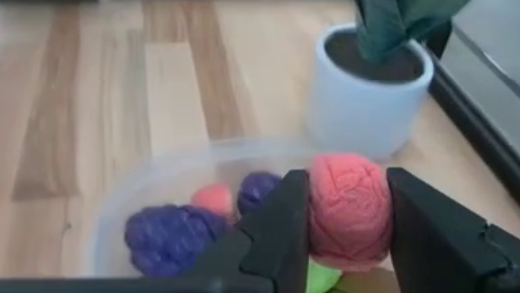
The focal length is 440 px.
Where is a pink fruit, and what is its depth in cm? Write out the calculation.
Position in the image: (347, 208)
Edge pixels: (350, 153), (350, 270)
Span in the image = 270 - 153 = 117 px
True span ≈ 2.5 cm
Distance = focal length × true span / span in the image = 440 × 2.5 / 117 = 9.4 cm
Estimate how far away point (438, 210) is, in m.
0.080
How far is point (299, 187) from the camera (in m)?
0.092
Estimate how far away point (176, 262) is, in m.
0.215
